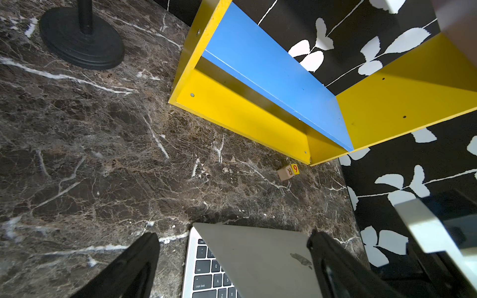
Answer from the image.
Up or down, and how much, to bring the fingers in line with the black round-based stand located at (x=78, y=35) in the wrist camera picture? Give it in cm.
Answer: up: 11.4
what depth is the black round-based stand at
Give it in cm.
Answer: 26.8
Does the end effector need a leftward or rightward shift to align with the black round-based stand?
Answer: left
